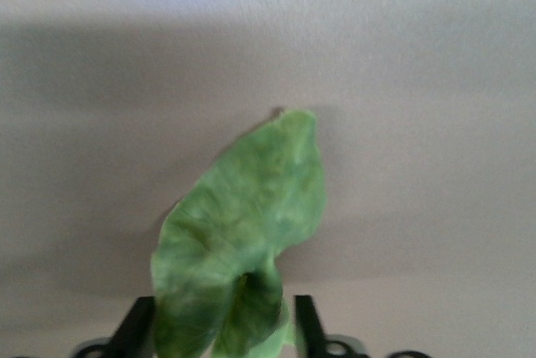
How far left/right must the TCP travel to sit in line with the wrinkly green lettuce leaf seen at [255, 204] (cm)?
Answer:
1.2 cm to the right
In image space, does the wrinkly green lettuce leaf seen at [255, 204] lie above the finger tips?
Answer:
yes
